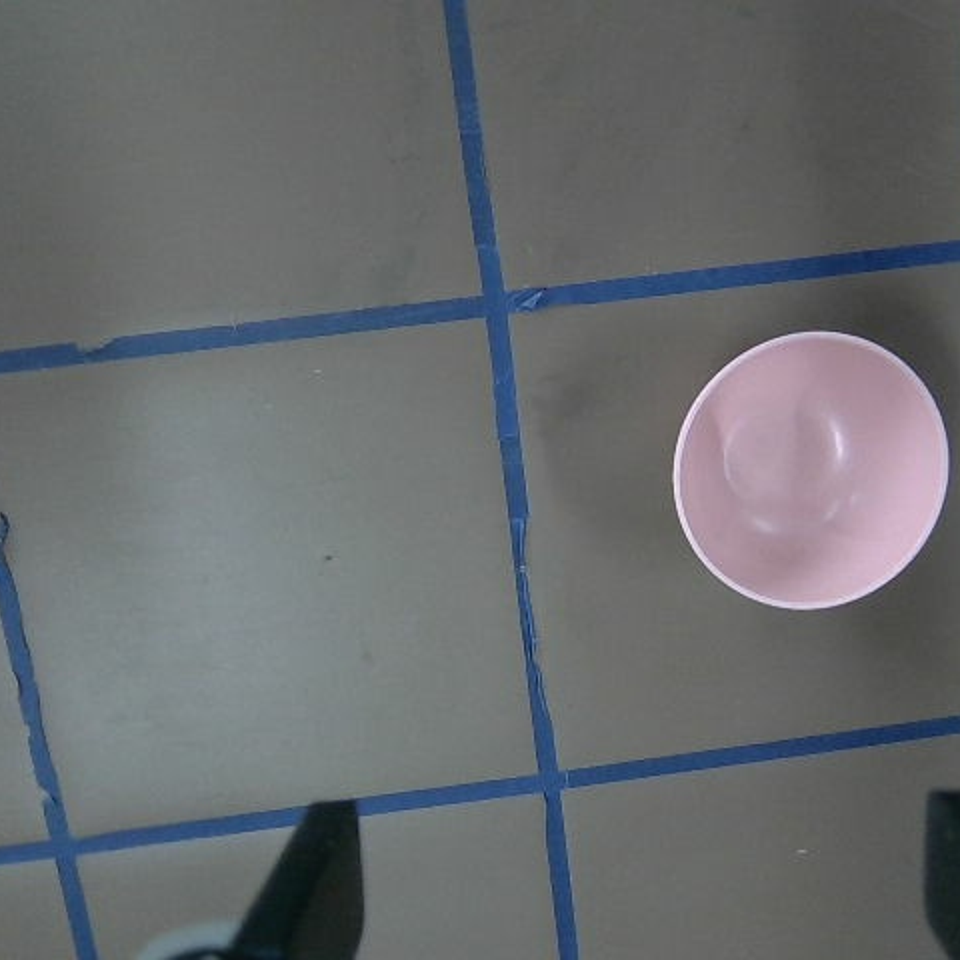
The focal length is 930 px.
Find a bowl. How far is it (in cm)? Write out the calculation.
Position in the image: (811, 451)
Opposite edges: (811, 333), (811, 609)
Size in pixels = 609 - 333 = 276 px
Real size ~ 11.9 cm
Distance = focal length * real size / size in pixels = 930 * 11.9 / 276 = 40.1 cm
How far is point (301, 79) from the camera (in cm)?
40.4
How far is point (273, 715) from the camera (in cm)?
45.1
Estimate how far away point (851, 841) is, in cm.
48.4
